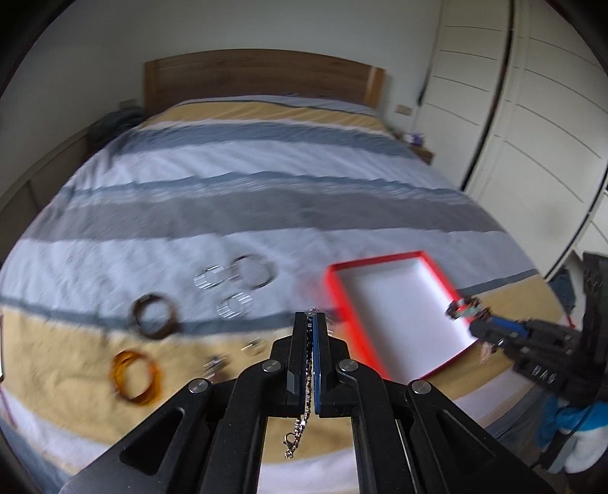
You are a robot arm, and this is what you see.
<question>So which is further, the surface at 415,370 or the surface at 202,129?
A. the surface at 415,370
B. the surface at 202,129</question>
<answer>B</answer>
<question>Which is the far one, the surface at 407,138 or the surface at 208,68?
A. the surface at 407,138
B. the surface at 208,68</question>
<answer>A</answer>
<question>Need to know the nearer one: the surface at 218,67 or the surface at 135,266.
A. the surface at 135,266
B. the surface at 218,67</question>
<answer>A</answer>
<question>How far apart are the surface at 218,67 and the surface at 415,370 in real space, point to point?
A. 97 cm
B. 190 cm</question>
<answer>B</answer>
